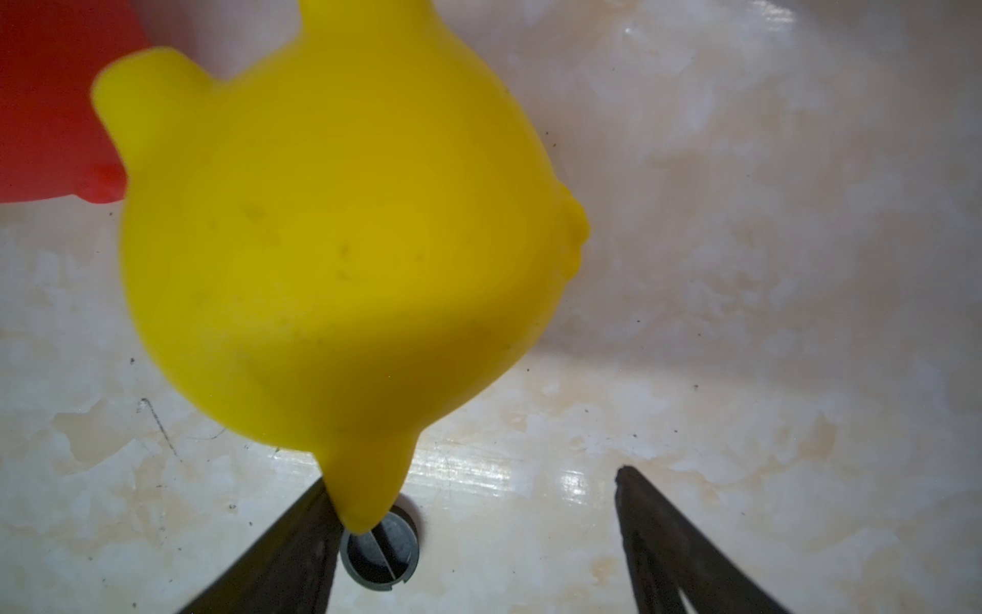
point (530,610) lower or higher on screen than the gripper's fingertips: lower
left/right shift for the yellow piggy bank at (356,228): left 2.2 cm
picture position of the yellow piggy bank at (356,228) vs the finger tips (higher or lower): higher
